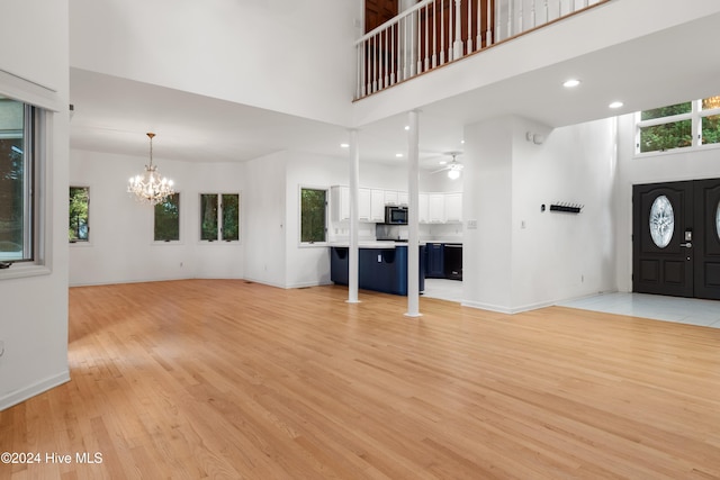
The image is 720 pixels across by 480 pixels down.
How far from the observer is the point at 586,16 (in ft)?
12.1

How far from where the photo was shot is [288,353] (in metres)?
3.76

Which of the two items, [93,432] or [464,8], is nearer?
[93,432]

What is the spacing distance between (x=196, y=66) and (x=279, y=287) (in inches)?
184

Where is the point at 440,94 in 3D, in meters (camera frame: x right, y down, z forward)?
(1.02, -1.83, 5.03)

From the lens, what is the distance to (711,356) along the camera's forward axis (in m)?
3.69

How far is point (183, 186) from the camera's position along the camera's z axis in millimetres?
9711

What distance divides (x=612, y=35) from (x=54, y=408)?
5.19m

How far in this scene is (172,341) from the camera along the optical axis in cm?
421

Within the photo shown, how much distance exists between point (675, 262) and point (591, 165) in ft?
7.67

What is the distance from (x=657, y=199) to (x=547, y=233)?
3.07 meters

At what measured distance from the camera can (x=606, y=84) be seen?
14.6ft

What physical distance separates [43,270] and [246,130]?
14.4 ft

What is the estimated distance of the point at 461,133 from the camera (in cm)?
684

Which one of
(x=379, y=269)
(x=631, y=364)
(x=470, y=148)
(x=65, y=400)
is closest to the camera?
(x=65, y=400)

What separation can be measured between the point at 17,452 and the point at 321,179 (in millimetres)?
7136

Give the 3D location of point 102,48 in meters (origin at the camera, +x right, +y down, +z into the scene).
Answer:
(-2.71, -2.02, 4.19)

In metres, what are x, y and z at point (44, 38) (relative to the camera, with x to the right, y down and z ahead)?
(-2.23, -1.42, 2.81)

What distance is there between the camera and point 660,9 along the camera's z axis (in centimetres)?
324

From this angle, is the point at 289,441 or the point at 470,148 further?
the point at 470,148

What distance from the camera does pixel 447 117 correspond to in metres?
5.84

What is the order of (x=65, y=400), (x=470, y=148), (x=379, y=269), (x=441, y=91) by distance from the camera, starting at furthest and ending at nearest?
(x=379, y=269) → (x=470, y=148) → (x=441, y=91) → (x=65, y=400)

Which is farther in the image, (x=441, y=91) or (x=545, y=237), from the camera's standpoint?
(x=545, y=237)
